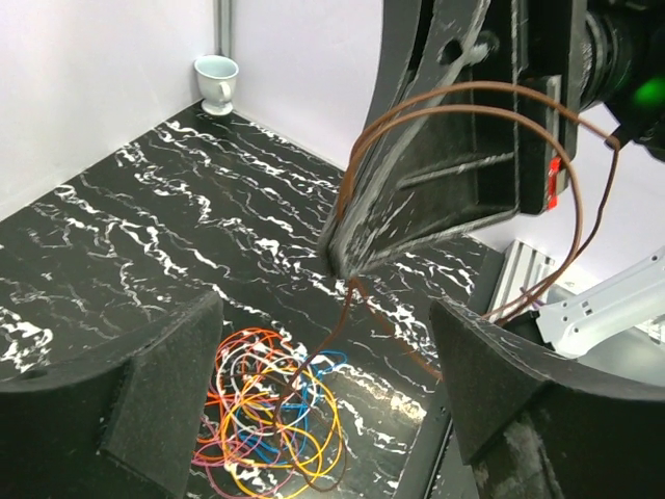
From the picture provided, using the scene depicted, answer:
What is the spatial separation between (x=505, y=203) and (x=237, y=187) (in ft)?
2.183

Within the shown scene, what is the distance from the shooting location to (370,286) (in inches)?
27.33

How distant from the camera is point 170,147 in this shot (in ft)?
2.603

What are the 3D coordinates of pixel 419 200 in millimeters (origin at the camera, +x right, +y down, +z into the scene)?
(30, -19, 143)

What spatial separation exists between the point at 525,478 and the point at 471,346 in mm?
33

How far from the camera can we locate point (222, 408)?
1.725 ft

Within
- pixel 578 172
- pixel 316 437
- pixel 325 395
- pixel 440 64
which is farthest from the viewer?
pixel 578 172

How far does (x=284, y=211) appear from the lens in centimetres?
75.4

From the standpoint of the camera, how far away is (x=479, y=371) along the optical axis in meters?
0.095

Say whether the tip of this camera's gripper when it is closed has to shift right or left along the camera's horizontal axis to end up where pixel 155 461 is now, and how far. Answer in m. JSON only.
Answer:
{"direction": "left", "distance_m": 0.038}

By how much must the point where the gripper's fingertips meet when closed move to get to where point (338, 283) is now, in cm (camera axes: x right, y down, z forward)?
(0.9, 3.1, 53.4)

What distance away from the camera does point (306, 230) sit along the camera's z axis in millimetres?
739

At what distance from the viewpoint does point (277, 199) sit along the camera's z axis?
0.769 meters

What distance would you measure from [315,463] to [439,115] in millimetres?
491

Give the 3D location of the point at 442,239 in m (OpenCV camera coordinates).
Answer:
(0.041, -0.005, 0.152)

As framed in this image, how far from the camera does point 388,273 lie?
0.718 m

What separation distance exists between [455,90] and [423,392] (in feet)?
1.780

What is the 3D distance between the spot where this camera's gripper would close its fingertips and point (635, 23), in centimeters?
20.0

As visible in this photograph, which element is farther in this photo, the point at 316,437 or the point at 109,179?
the point at 109,179

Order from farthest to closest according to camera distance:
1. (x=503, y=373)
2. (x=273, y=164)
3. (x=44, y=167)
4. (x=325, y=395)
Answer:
(x=273, y=164) > (x=44, y=167) > (x=325, y=395) > (x=503, y=373)

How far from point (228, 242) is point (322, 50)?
40.5 cm

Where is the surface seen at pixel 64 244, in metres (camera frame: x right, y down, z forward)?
(-0.416, -0.013, 0.620)

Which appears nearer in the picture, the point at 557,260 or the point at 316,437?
the point at 316,437

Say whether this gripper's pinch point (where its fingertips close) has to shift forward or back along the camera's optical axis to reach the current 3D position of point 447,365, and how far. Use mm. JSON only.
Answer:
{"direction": "back", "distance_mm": 29}

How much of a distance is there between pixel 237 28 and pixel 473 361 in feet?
2.930

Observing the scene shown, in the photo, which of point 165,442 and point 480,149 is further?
point 480,149

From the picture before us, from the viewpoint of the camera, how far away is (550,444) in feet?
0.210
